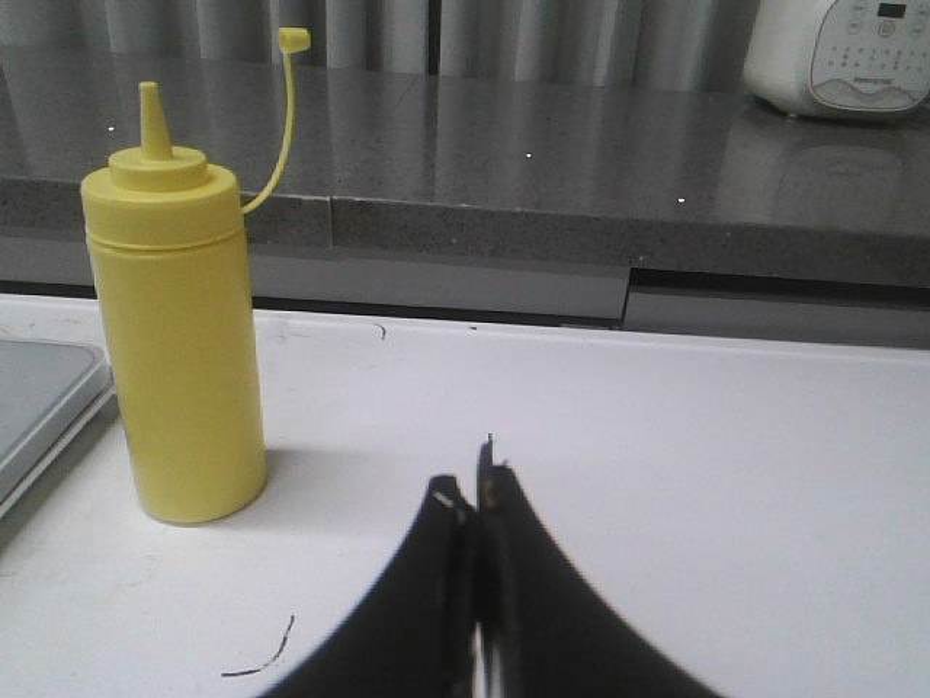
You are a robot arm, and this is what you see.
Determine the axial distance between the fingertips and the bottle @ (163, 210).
Approximately 0.18 meters.
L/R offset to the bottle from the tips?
Approximately 0.12 meters to the left.
